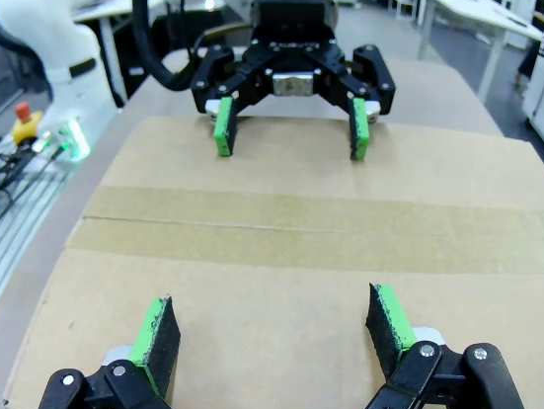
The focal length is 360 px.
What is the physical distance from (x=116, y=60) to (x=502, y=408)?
181.4cm

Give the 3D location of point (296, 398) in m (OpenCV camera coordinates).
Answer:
(0.010, 0.076, 0.127)

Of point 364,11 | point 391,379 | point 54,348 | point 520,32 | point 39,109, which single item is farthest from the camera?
point 364,11

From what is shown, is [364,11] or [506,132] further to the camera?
[364,11]

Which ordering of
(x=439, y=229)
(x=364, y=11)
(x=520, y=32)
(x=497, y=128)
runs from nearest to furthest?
1. (x=439, y=229)
2. (x=497, y=128)
3. (x=520, y=32)
4. (x=364, y=11)

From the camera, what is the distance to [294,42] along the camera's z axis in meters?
0.27

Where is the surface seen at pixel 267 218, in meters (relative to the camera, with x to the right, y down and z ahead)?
(-0.003, 0.008, 0.199)

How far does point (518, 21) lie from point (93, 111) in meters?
1.94

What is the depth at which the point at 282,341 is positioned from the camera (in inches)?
5.75

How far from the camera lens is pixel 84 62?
0.53 metres

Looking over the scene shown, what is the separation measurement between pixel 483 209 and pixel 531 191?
6.0cm

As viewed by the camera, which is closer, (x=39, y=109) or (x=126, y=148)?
(x=126, y=148)

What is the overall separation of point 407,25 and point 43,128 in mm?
4163

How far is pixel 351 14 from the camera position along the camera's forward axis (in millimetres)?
3817

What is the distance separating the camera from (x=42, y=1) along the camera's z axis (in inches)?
15.89

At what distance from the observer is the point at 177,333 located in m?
0.14

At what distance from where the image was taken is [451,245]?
0.602ft

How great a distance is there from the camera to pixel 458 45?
132.56 inches

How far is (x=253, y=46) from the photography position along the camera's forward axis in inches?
10.62

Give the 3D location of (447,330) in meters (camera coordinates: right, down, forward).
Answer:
(0.080, 0.056, 0.142)

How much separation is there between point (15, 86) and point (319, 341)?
10.935 ft

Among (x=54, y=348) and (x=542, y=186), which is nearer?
(x=54, y=348)

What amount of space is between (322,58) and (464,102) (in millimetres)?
422
